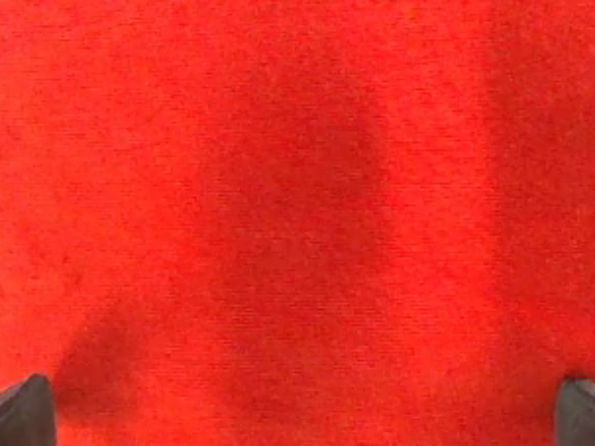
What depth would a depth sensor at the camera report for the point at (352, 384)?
150 mm.

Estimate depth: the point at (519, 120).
139 mm.

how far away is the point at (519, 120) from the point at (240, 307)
57 mm.

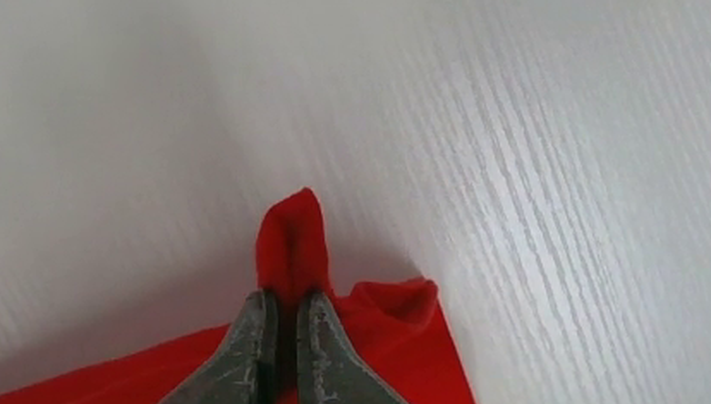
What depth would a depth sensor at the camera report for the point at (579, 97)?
232 mm.

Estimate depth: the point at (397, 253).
236 mm.

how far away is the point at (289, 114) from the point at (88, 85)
64 mm.

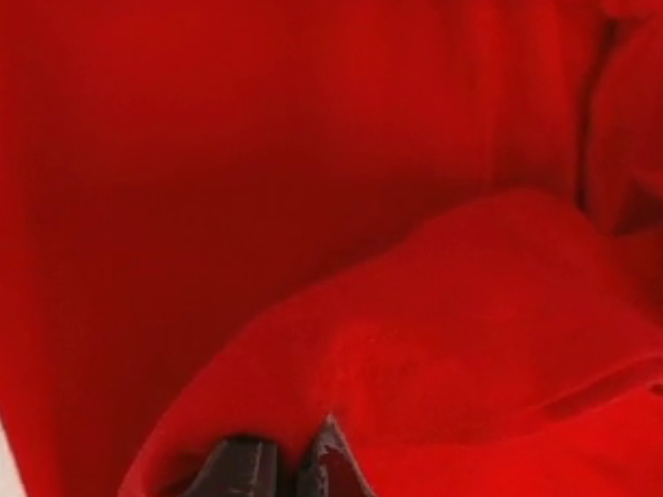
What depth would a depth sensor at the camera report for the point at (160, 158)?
186 mm.

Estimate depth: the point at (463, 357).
168 mm.

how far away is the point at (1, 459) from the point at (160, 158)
71 mm.

